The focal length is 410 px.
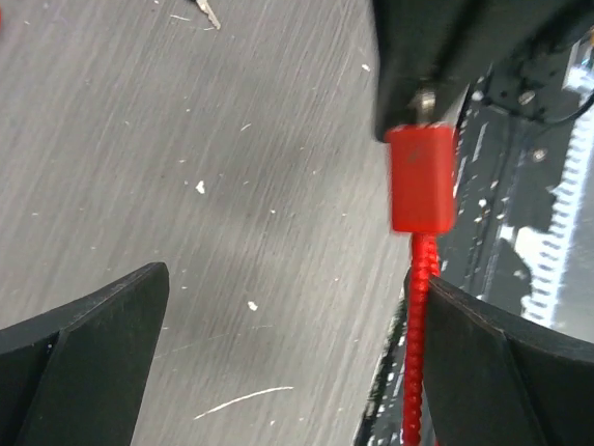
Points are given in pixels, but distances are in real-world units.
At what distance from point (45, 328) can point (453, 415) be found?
100mm

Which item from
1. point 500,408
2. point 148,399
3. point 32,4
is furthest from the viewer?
point 32,4

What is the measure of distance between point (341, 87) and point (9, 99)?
0.913ft

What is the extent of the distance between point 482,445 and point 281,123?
0.991 feet

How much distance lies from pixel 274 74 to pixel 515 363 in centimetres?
33.0

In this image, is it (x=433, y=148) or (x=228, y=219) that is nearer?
(x=433, y=148)

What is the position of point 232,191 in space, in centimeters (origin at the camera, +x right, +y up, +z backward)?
(-5.4, 2.6, -34.1)

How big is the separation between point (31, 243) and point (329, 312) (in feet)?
0.800

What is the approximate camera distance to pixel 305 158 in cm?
35.3

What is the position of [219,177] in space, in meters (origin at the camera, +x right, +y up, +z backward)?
(-0.065, 0.038, -0.340)

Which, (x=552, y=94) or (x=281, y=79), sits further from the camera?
(x=552, y=94)

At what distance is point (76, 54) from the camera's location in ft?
1.112

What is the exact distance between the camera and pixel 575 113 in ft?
1.283

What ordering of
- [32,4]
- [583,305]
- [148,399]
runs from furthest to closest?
[583,305] > [32,4] > [148,399]

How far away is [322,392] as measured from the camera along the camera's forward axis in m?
0.328

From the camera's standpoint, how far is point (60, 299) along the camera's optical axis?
1.021 ft

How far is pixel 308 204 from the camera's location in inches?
13.68

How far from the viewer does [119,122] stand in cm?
33.6

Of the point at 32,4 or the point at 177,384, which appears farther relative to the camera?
the point at 32,4

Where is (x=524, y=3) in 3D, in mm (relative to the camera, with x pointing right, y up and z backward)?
(54, 52, -96)

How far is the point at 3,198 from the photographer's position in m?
0.316

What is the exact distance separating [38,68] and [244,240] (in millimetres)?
223

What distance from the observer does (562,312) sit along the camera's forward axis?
1.187ft
